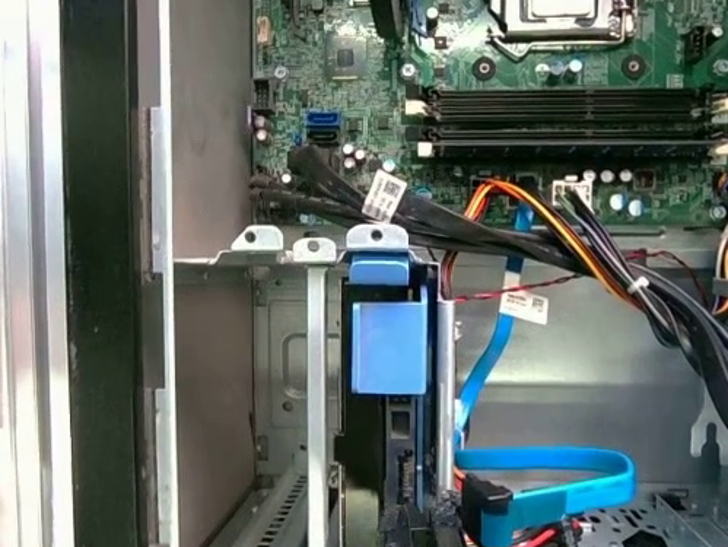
Would the disk at (x=388, y=349) be more than 23 cm from the camera in this shot? Nope
How far does the camera sit from the spot at (x=512, y=279)? 25.7 cm
Is the gap between the camera and the spot at (x=492, y=117) smaller than 50 cm? Yep
How far are the spot at (x=512, y=279) and the disk at (x=388, y=349) from each other? 11.2 cm
Give the 3D distance separating the spot at (x=209, y=61) and the spot at (x=450, y=503). 20.2 cm
Which one is closer up, the spot at (x=450, y=503) or the spot at (x=289, y=482)? The spot at (x=450, y=503)
Report the depth difference of the spot at (x=209, y=61) with respect to the spot at (x=168, y=142). 9.4 cm
